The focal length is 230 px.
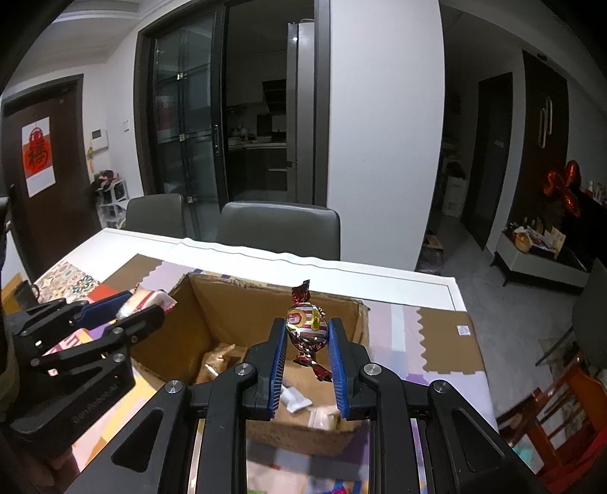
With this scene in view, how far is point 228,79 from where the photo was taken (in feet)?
8.838

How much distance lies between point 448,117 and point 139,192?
410.9 cm

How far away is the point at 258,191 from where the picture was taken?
10.933 feet

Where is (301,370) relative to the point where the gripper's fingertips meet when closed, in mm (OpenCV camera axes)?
(-9, 125, 192)

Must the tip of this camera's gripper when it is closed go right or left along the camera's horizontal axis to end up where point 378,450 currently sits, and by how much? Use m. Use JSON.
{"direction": "right", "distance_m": 0.017}

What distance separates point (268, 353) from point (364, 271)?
496mm

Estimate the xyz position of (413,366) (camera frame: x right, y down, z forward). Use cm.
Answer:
(17.5, 17.1, 32.9)

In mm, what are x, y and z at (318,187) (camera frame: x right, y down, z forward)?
(64, -416, 1266)

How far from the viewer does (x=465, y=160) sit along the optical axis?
255.0cm

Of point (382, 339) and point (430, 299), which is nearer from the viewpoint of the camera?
point (382, 339)

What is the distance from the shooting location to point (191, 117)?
1.298 m

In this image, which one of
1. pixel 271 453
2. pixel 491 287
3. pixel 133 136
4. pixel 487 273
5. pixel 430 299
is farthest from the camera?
pixel 487 273

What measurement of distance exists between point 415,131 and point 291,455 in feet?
4.249

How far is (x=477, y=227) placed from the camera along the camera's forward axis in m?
2.307

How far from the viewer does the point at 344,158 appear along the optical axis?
114.1 cm

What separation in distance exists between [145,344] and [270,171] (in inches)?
132.13

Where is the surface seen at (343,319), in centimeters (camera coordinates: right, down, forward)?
(4.3, 6.7, 26.4)

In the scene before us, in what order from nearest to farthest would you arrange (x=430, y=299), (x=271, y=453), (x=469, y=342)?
1. (x=271, y=453)
2. (x=469, y=342)
3. (x=430, y=299)

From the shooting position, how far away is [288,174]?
1543 mm

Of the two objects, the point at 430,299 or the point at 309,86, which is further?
the point at 309,86

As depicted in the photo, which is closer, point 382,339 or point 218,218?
point 382,339

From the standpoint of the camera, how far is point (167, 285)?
50.2cm

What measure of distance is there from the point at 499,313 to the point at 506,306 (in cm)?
16.3

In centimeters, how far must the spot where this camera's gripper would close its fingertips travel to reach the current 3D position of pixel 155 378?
15.8

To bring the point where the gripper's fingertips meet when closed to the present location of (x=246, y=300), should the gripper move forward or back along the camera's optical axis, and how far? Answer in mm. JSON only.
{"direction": "forward", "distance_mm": 154}

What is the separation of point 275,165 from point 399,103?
251.7cm

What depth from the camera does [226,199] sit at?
1.556 metres
